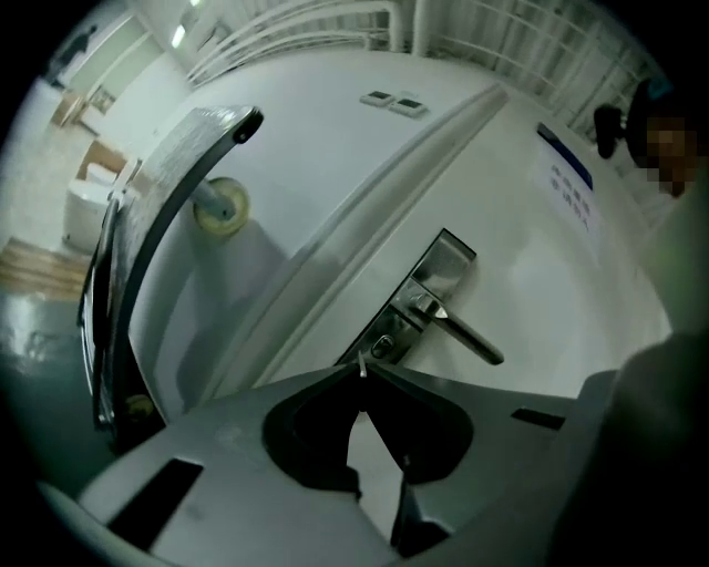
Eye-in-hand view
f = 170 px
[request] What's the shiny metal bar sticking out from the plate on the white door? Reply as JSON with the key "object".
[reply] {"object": "door handle"}
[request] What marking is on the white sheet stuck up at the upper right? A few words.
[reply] rows of dark printed characters
[request] The spot at [389, 183]: less than 5 inches from camera?
[reply] No.
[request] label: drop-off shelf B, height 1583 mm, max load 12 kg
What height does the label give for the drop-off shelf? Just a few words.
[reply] 1583 mm
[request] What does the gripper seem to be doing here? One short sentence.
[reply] It seems to be working on the lock of a white door.
